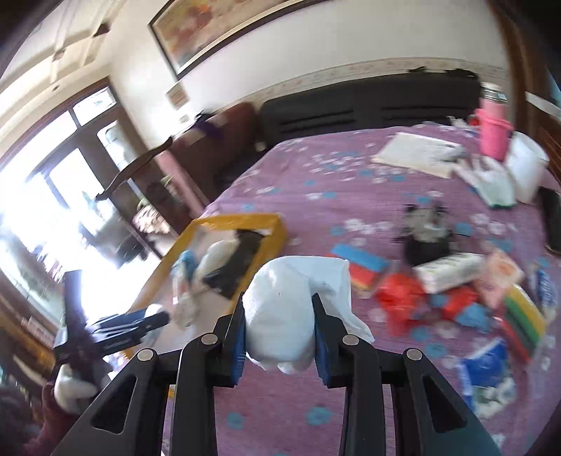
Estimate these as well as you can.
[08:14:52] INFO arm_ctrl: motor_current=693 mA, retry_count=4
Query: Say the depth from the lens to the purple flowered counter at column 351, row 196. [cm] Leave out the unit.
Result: 38.2
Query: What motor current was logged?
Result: 693 mA
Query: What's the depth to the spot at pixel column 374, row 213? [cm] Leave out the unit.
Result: 32.9
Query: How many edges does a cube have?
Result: 12 edges
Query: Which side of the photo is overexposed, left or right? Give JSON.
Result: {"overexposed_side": "left"}
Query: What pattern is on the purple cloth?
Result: Small flowers
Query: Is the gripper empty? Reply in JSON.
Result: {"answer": "no"}
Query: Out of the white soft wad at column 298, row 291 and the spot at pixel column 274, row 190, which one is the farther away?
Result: spot at pixel column 274, row 190
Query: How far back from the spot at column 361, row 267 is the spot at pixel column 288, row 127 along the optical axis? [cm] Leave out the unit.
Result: 126.5
